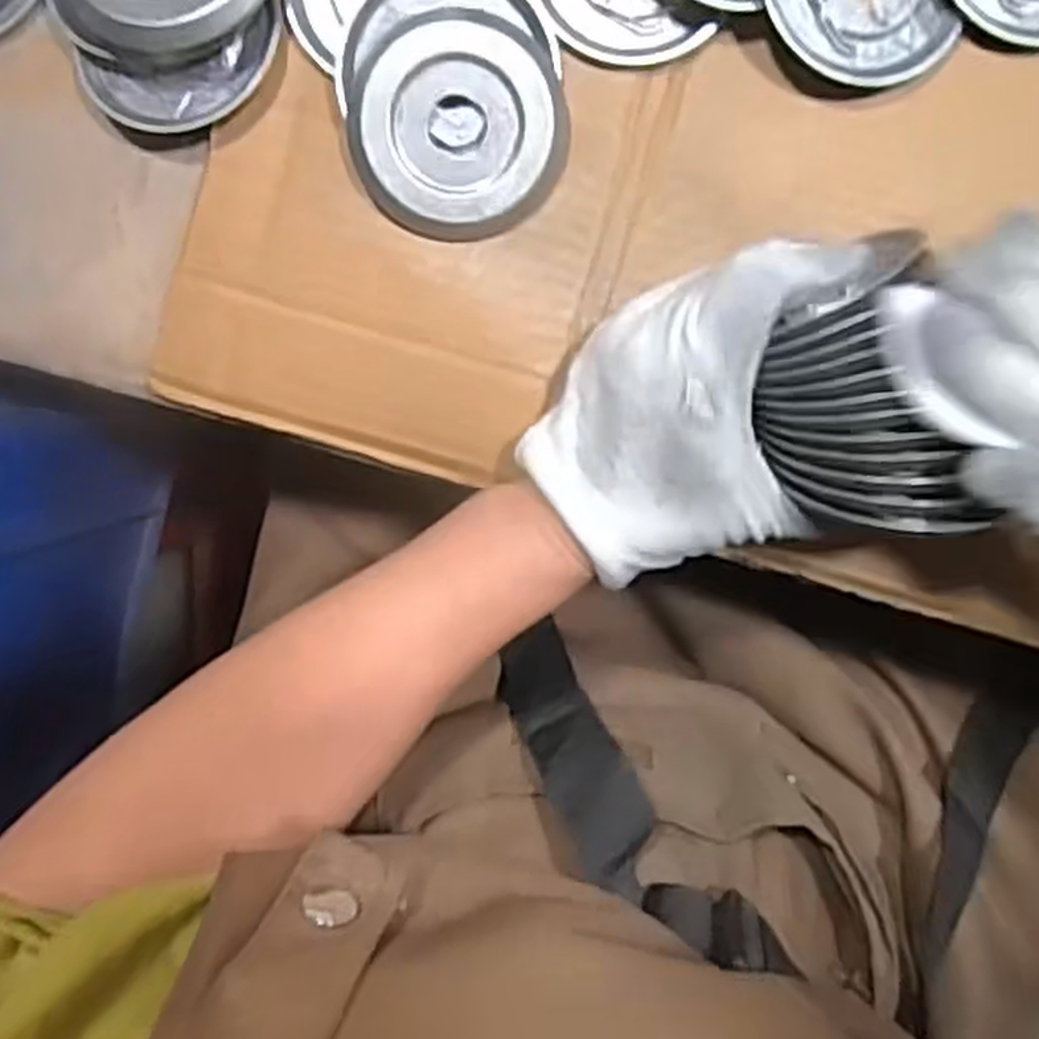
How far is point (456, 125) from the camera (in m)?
0.38
